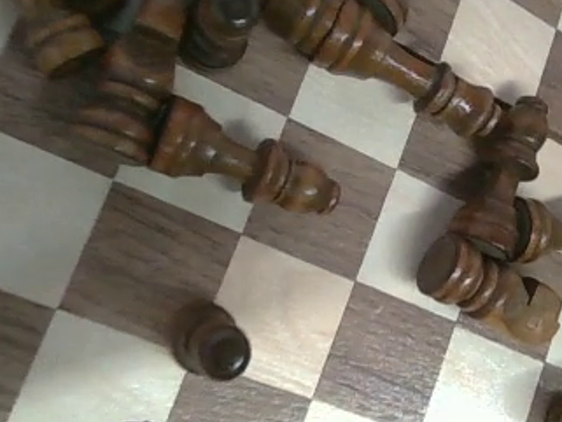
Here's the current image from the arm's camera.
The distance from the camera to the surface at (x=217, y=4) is 5.2 inches.
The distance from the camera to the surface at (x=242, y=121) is 6.3 inches.
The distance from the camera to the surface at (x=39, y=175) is 5.8 inches.
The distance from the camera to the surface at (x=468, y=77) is 7.0 inches.
